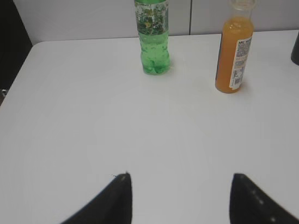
Input: Advance the TCP 20 centimetres along its approach direction: would it remain short of the juice at 233,57? Reply YES or NO.
Output: YES
Input: how much do we shift the wrist sideways to center the fingers on the juice at 233,57
Output: Estimate: 9.4 centimetres right.
Input: vertical offset of the juice at 233,57 from the tool axis in the tool frame?
Output: Estimate: 1.6 centimetres up.
